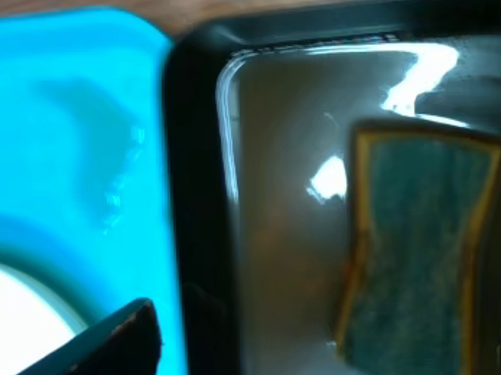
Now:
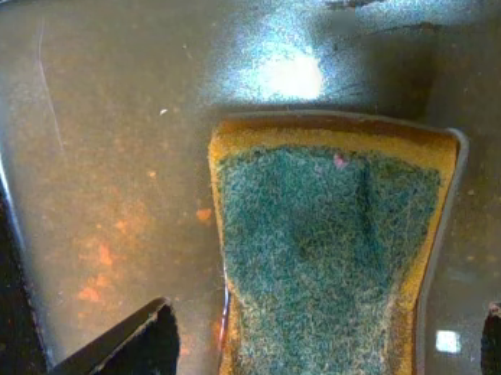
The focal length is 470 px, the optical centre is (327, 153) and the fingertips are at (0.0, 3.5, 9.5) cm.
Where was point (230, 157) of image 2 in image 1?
[374, 141]
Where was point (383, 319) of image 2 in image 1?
[457, 246]
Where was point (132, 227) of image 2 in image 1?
[297, 192]
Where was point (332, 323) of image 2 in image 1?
[428, 241]
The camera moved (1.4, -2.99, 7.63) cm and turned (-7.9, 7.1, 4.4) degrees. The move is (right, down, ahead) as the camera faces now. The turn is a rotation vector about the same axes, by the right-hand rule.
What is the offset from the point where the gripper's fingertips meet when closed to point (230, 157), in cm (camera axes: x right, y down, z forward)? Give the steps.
Same point in image 1: (374, 141)
Lens distortion: small
Without the rotation = (374, 141) rotated by (7.9, -7.1, -4.4) degrees = (312, 74)
Parallax in y = 74 − 157 = -83 px
Pixels from centre = 74 − 153 = -79 px
Depth = (focal length × move down − pixels from centre × move ahead) ÷ parallax = (470 × (-2.99) − (-79) × 7.63) ÷ (-83) = (-1405.3 − (-602.77)) ÷ (-83) = -802.53 ÷ (-83) = 9.7 cm
Right of the camera = (x − centre x) × depth ÷ focal length = (230 − 327) × 9.7 ÷ 470 = -2.0 cm
Down from the camera = (y − centre y) × depth ÷ focal length = (157 − 153) × 9.7 ÷ 470 = 0.1 cm
From the fingertips = (right, down, depth) − fingertips = (-2.0, 0.1, 9.7) − (0.0, 3.5, 9.5) = (-2.0, -3.4, 0.2) cm
Would the fingertips close on that exact spot? no
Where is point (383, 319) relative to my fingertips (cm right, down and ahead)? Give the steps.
Same point in image 1: (457, 246)
Lens distortion: small
Without the rotation = (457, 246) rotated by (7.9, -7.1, -4.4) degrees = (398, 171)
Parallax in y = 171 − 319 = -148 px
Pixels from centre = 171 − 153 = 18 px
Depth = (focal length × move down − pixels from centre × move ahead) ÷ parallax = (470 × (-2.99) − 18 × 7.63) ÷ (-148) = (-1405.3 − 137.34) ÷ (-148) = -1542.64 ÷ (-148) = 10.4 cm
Right of the camera = (x − centre x) × depth ÷ focal length = (383 − 327) × 10.4 ÷ 470 = 1.2 cm
Down from the camera = (y − centre y) × depth ÷ focal length = (319 − 153) × 10.4 ÷ 470 = 3.7 cm
From the fingertips = (right, down, depth) − fingertips = (1.2, 3.7, 10.4) − (0.0, 3.5, 9.5) = (1.2, 0.2, 0.9) cm
Would the fingertips close on that exact spot? maybe
